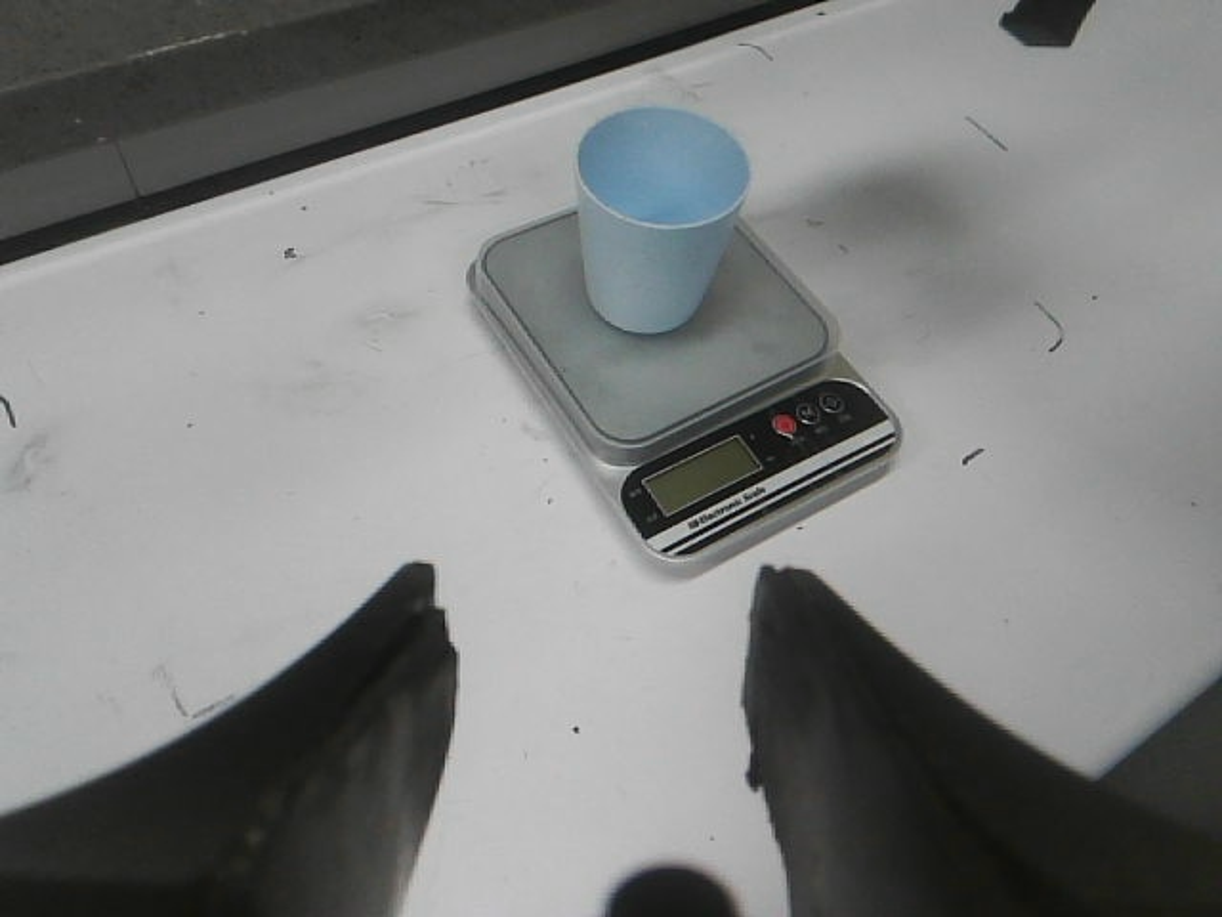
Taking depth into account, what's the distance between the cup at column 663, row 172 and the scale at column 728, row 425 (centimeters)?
12.1 centimeters
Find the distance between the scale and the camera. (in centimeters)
43.8 centimeters
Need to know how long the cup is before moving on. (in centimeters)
9.9 centimeters
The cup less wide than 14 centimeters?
yes
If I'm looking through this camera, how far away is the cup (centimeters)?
43.3 centimeters
